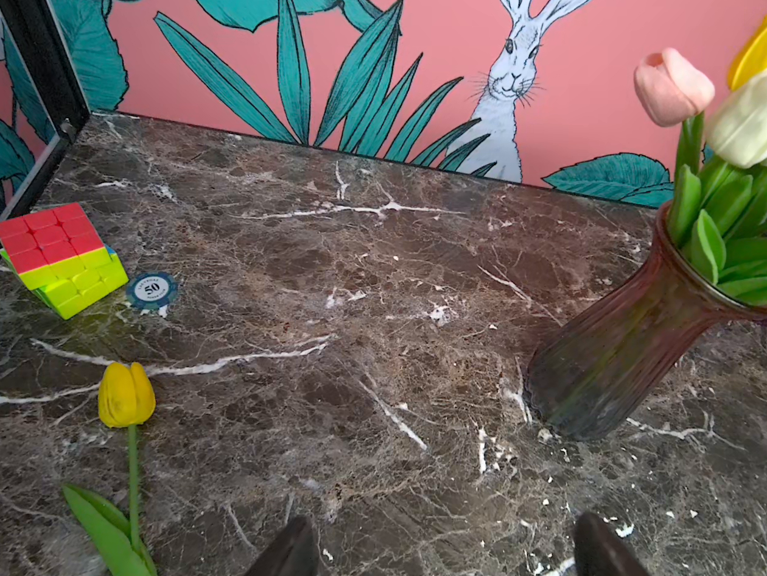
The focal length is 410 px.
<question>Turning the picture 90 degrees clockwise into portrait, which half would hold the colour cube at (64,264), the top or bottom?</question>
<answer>Top</answer>
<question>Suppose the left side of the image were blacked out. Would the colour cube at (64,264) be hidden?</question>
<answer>Yes</answer>
